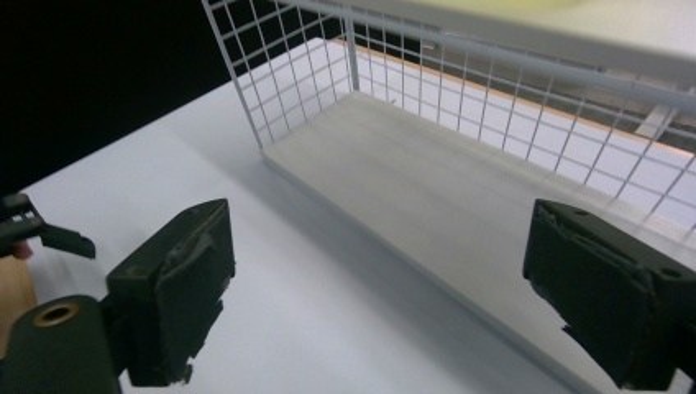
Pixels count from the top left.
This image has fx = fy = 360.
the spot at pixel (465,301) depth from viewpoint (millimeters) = 254
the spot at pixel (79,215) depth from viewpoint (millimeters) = 389
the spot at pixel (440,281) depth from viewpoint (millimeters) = 265
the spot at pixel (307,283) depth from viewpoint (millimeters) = 296
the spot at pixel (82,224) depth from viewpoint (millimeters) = 379
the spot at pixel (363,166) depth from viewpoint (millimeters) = 358
